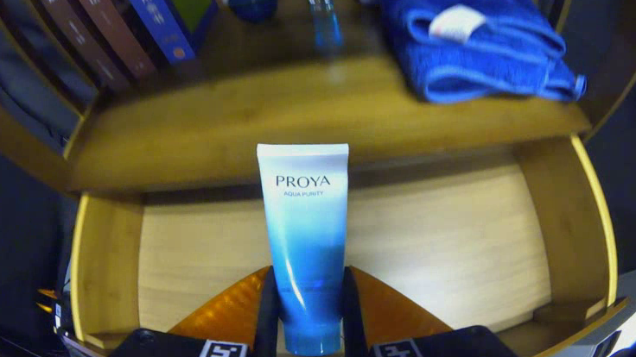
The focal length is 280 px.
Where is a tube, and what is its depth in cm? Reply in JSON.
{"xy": [306, 231], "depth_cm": 12.0}
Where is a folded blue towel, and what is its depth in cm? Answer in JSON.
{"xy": [475, 40], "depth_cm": 17.1}
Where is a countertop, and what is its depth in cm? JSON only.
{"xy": [238, 114], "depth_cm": 23.9}
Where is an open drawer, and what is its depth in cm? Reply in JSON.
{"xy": [115, 252], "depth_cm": 25.0}
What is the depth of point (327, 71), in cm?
25.2
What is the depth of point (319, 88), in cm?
24.2
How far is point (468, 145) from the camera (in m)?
0.191
